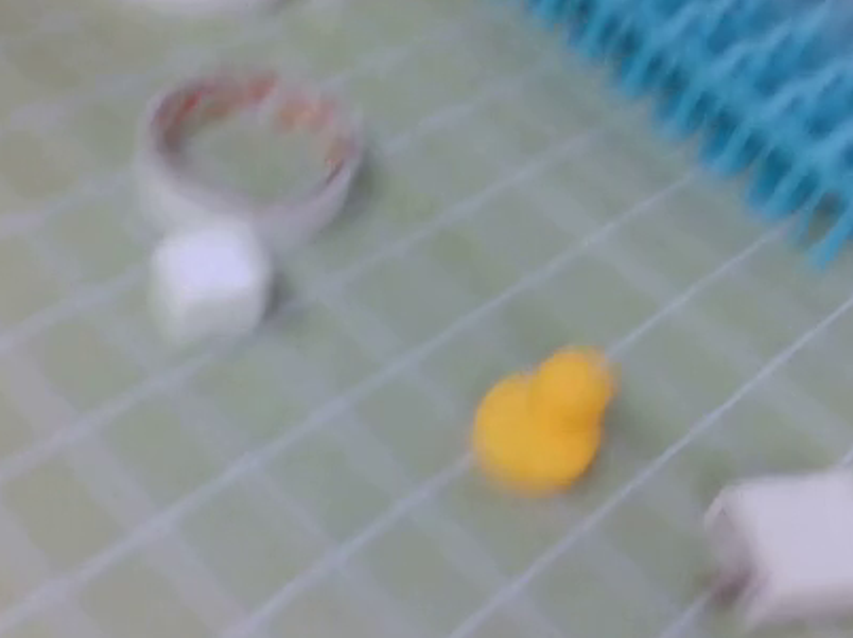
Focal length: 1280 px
Operator: If a pointer landed on the yellow duck when it was meant for the white adapter, which direction would correct it, right or left?
Robot: right
Operator: If the yellow duck were in the middle of the frame, which direction, left or right, would the camera turn to put the white adapter there instead?
Robot: right
Operator: Discarding the one that sits lower in the picture, which of the yellow duck or the white adapter is kept?
Robot: the yellow duck
Operator: In top-left-origin pixel coordinates, is the y of the yellow duck minus the y of the white adapter positive or negative?
Robot: negative
